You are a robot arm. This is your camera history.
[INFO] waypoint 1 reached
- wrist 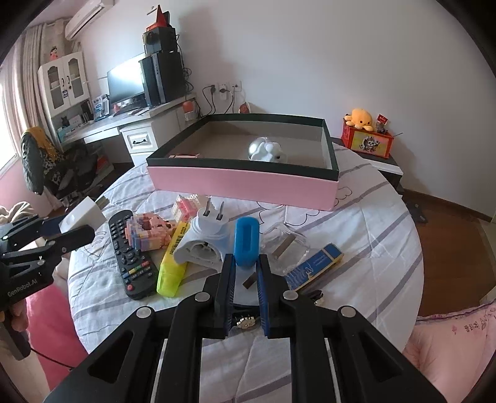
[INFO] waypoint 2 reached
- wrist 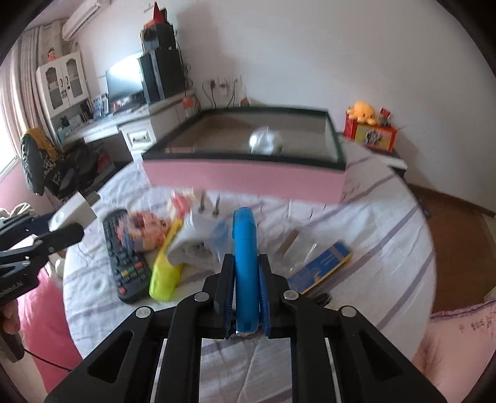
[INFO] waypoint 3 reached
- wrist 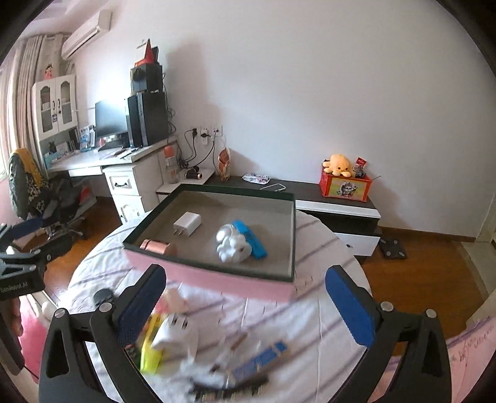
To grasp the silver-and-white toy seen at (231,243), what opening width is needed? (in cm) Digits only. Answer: 5.3
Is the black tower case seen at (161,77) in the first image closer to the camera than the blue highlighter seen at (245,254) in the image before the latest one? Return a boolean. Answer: false
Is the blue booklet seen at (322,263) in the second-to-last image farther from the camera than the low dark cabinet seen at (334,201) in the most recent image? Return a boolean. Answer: false
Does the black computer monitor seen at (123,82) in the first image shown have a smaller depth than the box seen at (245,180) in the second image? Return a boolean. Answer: false
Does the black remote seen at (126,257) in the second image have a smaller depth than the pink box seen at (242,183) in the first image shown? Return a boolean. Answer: true
